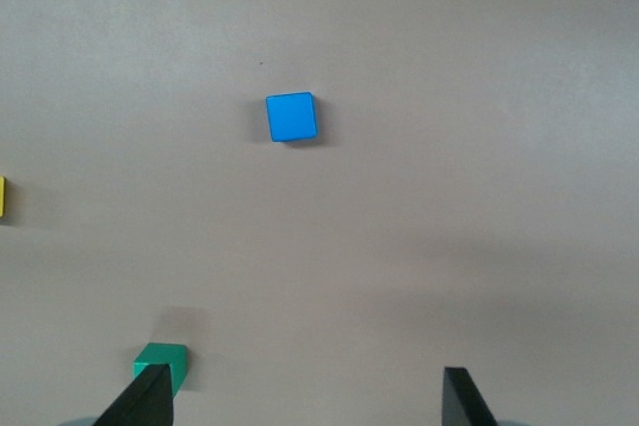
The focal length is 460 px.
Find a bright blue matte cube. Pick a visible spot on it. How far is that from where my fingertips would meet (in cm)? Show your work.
Where the fingertips would meet: pixel (312, 378), depth ≈ 16.4 cm
Bright blue matte cube: pixel (290, 110), depth ≈ 50.1 cm
Forward = object depth - fingertip depth = 50.1 - 16.4 = 33.7 cm
Right of the fingertips ≈ -4.6 cm
Down from the fingertips ≈ -16.8 cm
Distance = √(forward² + right² + down²) = √(33.7² + (-4.6)² + (-16.8)²) = 37.9 cm
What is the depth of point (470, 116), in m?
0.557
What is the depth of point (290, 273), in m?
0.589
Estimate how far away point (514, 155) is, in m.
0.569
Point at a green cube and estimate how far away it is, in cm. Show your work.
Pixel: (171, 355)
Opposite edges: (140, 352), (185, 373)
Span in pixels = √((185 - 140)² + (373 - 352)²) = 50 px
Real span ≈ 6.1 cm
Distance from the camera = focal length · real span / span in pixels = 460 · 6.1 / 50 = 56.1 cm
